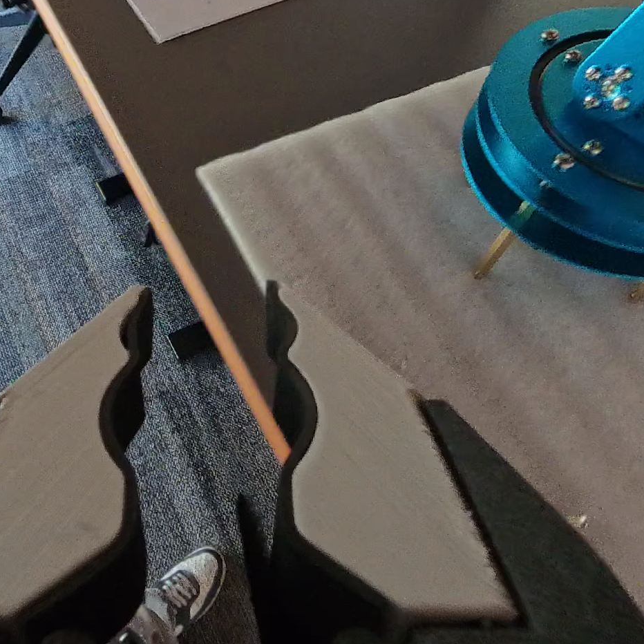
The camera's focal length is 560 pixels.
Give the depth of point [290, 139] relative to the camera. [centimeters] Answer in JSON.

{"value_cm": 31.7}

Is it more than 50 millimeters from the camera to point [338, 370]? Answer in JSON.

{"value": true}

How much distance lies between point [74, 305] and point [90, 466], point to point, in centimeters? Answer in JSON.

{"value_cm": 149.2}

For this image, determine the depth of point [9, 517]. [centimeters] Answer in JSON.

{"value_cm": 6.6}

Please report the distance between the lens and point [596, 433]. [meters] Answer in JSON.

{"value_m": 0.257}

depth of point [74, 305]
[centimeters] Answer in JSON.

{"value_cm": 142.0}

